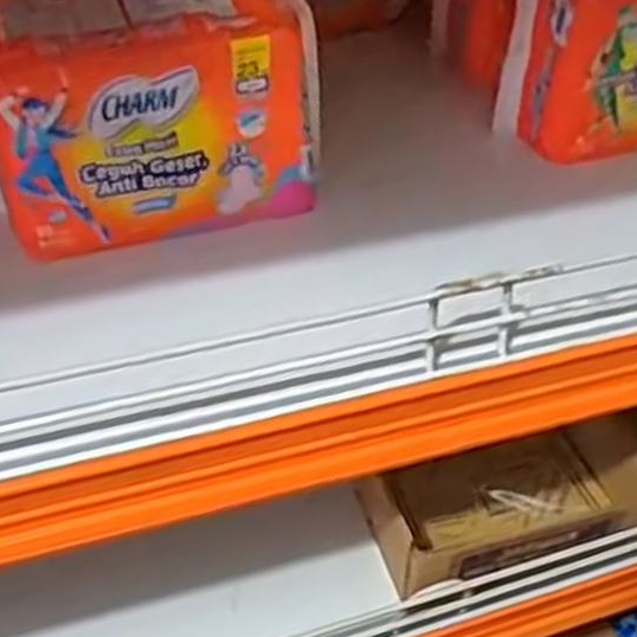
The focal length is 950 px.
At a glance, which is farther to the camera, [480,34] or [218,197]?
[480,34]

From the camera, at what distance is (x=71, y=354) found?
63.1 cm

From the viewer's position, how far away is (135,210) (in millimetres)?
433

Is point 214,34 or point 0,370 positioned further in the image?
point 0,370

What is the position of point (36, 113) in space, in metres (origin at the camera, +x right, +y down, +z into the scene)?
(-0.112, -0.081, 0.387)

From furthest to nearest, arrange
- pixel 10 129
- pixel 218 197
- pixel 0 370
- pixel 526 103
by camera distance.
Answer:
1. pixel 0 370
2. pixel 526 103
3. pixel 218 197
4. pixel 10 129

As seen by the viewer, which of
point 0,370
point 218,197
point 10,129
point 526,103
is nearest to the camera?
point 10,129

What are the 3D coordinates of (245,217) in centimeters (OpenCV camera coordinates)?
(-3.4, -4.7, 44.9)

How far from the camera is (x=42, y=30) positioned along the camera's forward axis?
15.38 inches

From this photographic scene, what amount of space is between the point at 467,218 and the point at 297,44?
0.829ft

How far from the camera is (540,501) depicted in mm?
562

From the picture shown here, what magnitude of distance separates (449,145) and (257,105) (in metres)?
0.243

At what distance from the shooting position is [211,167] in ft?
1.406

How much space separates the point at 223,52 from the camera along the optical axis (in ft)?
1.303

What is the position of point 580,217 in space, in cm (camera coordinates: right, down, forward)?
(17.2, -6.6, 62.1)

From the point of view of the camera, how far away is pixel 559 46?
18.17 inches

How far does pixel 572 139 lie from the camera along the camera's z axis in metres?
0.486

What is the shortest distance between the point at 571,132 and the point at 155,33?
0.215 metres

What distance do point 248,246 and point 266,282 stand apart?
2.8cm

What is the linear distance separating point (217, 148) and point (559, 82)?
0.572 feet

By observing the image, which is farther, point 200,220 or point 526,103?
point 526,103

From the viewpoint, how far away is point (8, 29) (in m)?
0.395

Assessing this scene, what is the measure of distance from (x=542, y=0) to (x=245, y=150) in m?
0.161
